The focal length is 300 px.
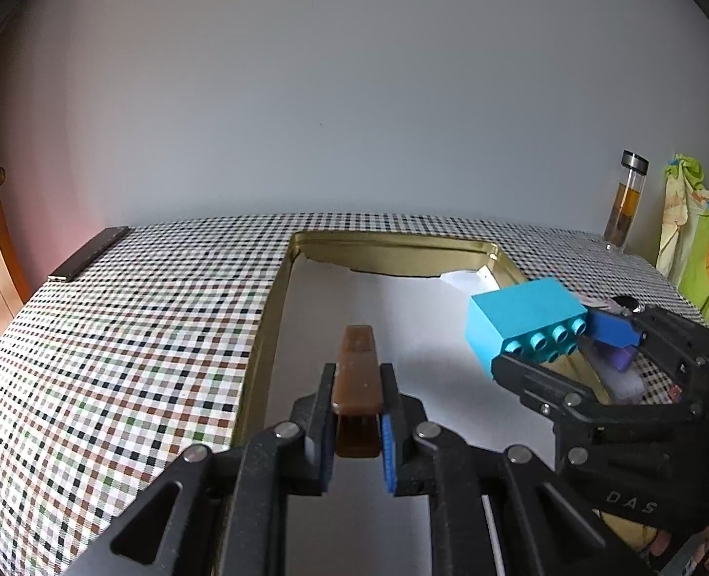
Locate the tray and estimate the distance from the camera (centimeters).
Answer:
(391, 247), 28.1 centimeters

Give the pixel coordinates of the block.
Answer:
[523,320]

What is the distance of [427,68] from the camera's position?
336 millimetres

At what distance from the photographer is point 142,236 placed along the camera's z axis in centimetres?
37.6

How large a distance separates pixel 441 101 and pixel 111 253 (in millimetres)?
534

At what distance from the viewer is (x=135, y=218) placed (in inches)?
16.70

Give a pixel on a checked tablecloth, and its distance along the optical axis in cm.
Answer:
(123, 330), 20.9 cm

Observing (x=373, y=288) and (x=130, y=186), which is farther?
(x=130, y=186)

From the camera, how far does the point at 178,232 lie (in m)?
0.382

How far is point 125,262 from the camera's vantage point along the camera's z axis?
308 mm

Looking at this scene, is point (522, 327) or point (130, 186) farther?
point (130, 186)

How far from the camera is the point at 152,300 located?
9.78 inches

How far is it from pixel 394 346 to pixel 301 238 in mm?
127

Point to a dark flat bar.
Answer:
(89, 259)

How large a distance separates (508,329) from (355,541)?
12.4 centimetres

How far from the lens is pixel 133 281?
0.900 feet

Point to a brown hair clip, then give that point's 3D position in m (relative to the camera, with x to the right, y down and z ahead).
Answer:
(358,374), at (0.001, 0.032, 0.107)

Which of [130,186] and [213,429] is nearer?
[213,429]

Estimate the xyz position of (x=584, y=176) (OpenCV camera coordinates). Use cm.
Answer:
(44.8, -22.3, 42.3)

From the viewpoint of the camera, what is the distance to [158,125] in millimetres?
347

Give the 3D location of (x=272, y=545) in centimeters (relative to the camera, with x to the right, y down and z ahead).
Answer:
(-1.6, 4.9, 3.9)

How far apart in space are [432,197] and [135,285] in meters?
0.436
